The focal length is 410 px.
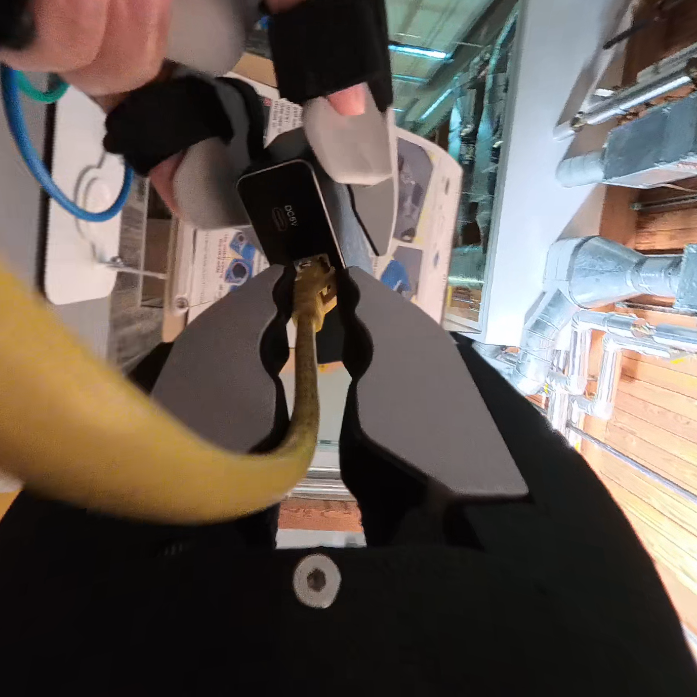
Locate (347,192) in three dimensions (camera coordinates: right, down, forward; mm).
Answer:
(-1, -62, 153)

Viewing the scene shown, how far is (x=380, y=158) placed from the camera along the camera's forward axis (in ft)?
0.465

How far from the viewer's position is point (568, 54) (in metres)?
2.655

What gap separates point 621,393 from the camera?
10.376 feet

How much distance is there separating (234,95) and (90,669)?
165 millimetres

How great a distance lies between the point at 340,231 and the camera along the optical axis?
0.143 m

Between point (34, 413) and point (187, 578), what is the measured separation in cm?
2.9

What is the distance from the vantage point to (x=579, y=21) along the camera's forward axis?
103.14 inches

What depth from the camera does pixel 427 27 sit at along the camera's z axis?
4.362m

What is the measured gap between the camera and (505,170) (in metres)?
2.763

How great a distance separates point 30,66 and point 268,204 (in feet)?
0.234

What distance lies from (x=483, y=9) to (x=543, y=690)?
5.567 m

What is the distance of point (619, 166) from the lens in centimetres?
227.7

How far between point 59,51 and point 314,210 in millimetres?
78

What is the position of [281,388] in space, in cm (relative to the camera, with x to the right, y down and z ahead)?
(-1.4, 0.7, 8.4)

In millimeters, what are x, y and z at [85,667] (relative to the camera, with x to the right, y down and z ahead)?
(-28, 33, 46)

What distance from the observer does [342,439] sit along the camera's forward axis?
85 mm
